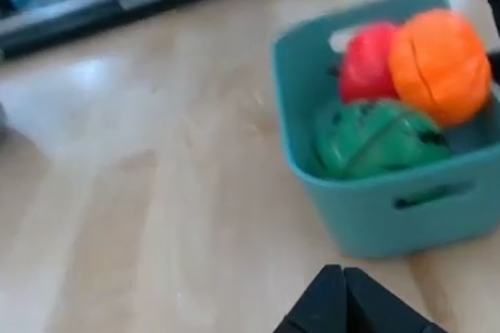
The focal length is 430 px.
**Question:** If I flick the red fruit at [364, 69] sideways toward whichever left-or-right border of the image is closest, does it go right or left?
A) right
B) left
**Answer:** A) right

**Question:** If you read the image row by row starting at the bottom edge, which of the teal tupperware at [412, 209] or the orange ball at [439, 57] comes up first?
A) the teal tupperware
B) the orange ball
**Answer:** A) the teal tupperware

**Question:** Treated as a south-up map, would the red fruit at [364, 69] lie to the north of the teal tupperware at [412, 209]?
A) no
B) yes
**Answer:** A) no

